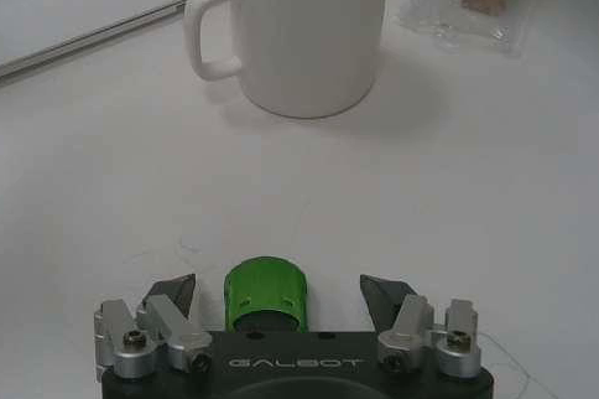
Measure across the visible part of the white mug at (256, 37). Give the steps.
Real size: about 10.9 cm
Edge pixels: (186, 37), (379, 37)
Size in pixels = 379 - 186 = 193 px
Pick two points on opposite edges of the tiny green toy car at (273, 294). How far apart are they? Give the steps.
Real size: about 3.6 cm
Edge pixels: (224, 294), (307, 294)
Size in pixels = 307 - 224 = 83 px
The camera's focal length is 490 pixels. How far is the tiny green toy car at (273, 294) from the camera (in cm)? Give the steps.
Depth = focal length * real size / size in pixels = 490 * 3.6 / 83 = 21.3 cm
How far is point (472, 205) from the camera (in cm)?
25.6
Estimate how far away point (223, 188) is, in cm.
26.9
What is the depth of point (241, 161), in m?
0.281
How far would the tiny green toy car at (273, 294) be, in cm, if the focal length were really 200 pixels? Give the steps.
Depth = focal length * real size / size in pixels = 200 * 3.6 / 83 = 8.7 cm
